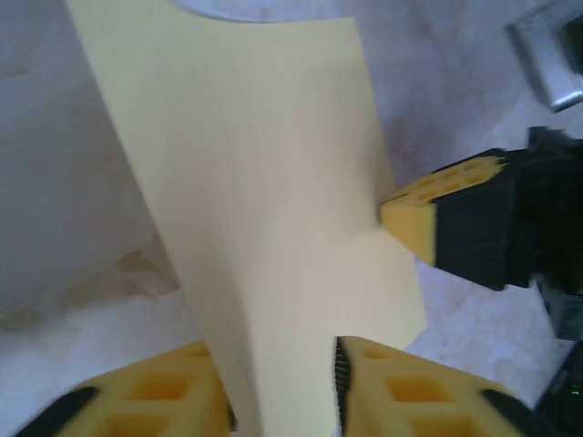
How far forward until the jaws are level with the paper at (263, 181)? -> Around 8.0 cm forward.
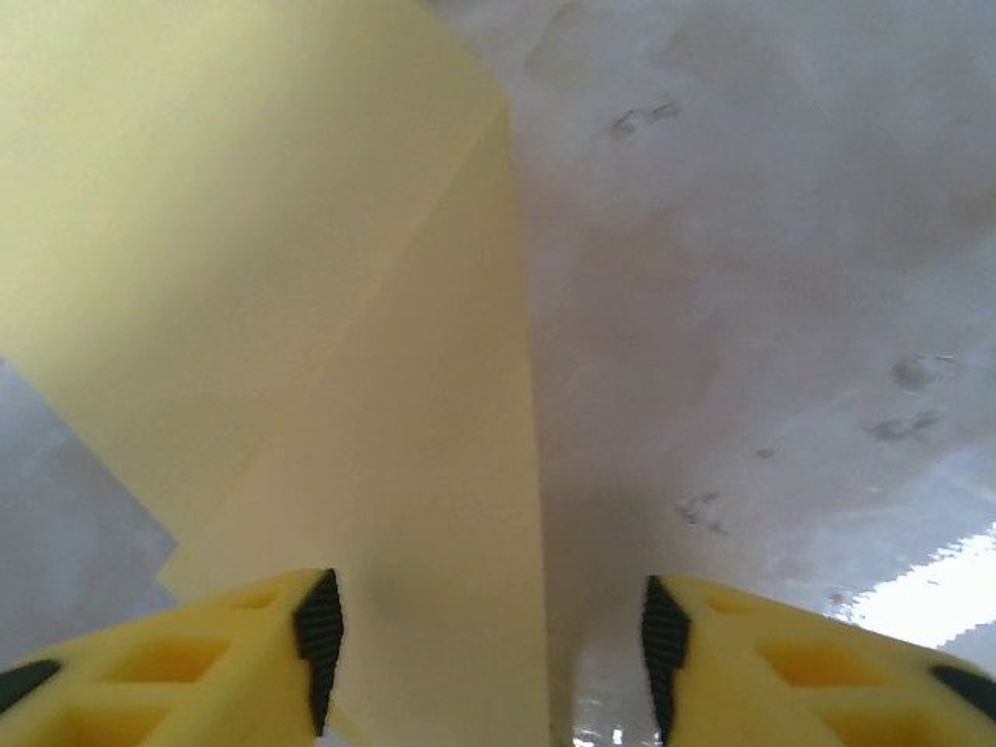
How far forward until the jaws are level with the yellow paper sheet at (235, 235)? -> Around 7.1 cm forward.
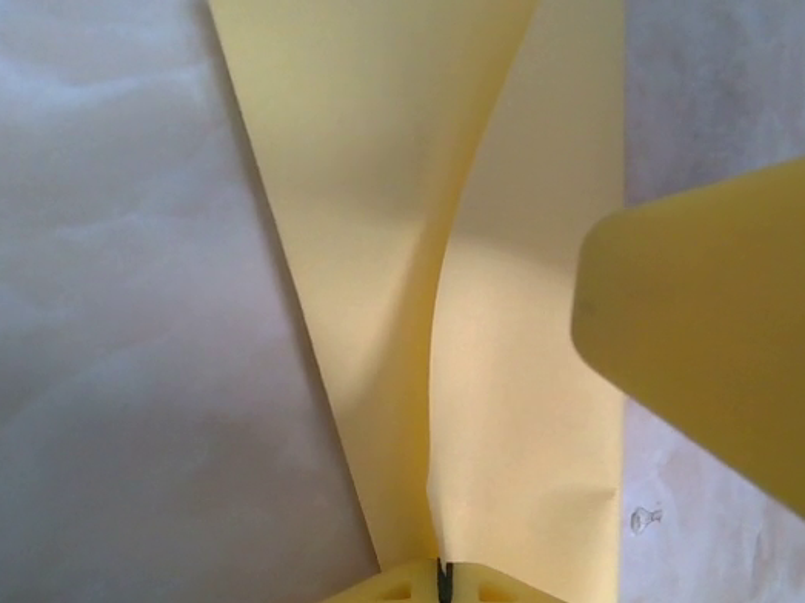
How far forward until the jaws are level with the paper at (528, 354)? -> Around 3.4 cm forward.
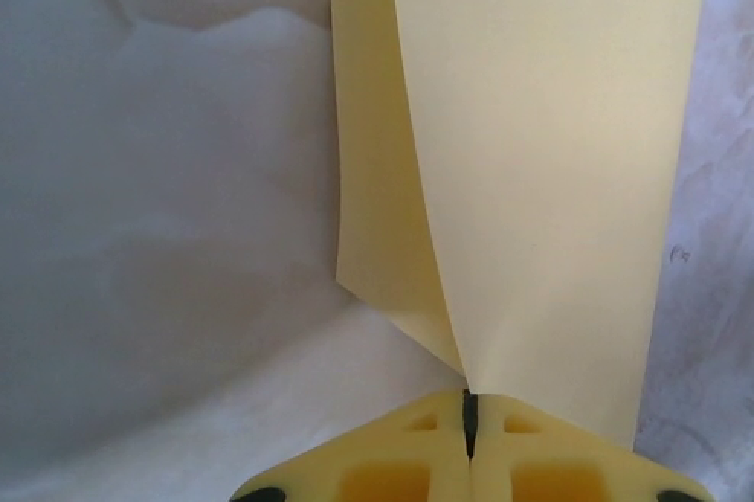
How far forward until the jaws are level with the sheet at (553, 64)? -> Around 4.6 cm forward.
